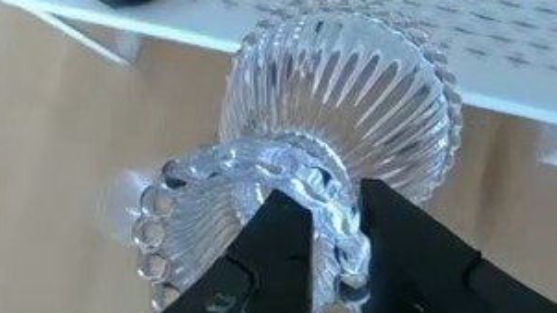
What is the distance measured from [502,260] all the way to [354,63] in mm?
299

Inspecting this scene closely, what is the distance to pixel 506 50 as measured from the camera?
250mm

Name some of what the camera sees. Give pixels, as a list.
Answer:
- clear glass holder [315,154]

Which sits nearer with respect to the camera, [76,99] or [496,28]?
[496,28]

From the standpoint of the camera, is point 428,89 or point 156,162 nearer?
point 428,89

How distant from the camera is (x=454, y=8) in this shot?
10.04 inches

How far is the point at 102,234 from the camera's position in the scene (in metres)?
0.430

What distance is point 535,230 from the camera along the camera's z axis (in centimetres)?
39.0

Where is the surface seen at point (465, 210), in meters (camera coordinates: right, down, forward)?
(0.122, 0.035, 0.397)

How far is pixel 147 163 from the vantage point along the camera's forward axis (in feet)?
1.412

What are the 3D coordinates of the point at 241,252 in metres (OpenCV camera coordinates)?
(-0.005, 0.012, 0.077)

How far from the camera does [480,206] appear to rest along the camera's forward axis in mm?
396

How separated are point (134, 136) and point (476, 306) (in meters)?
0.391

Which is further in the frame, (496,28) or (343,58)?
(496,28)

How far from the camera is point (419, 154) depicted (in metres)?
0.140

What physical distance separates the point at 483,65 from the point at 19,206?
1.129 ft

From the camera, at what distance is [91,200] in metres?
0.434
